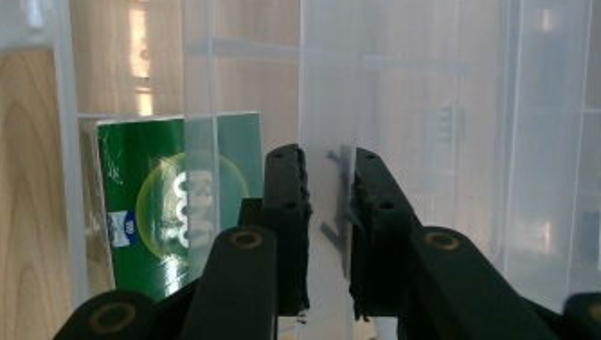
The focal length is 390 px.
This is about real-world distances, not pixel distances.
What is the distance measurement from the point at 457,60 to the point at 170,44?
17.5 centimetres

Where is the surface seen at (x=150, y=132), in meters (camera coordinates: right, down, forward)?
(-0.063, -0.016, 0.159)

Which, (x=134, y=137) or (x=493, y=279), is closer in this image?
(x=493, y=279)

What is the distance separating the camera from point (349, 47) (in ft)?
0.321

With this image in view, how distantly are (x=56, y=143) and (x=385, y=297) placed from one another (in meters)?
0.203

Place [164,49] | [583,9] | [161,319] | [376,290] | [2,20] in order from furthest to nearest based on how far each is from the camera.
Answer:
1. [583,9]
2. [164,49]
3. [2,20]
4. [376,290]
5. [161,319]

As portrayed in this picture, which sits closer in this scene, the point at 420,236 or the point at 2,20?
the point at 420,236

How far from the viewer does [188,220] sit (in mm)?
174

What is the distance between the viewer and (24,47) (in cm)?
13.4

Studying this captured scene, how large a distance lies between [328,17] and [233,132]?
0.096 m

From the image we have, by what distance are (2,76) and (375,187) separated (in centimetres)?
20.6

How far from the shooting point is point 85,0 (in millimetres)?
208

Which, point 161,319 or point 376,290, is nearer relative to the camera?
point 161,319

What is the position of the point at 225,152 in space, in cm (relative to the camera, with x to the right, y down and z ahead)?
(-3.5, -0.8, 18.0)

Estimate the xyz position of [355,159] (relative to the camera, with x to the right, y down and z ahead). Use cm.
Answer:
(1.4, -0.3, 10.3)

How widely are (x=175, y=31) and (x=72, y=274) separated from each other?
6.16 inches

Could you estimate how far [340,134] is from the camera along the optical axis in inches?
3.96

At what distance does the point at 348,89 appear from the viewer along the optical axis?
99 mm

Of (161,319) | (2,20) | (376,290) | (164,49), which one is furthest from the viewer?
(164,49)

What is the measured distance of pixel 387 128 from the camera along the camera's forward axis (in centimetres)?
21.0

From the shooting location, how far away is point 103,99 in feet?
0.720

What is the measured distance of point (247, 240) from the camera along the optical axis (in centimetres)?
7.5

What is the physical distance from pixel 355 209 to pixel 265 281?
3.6cm
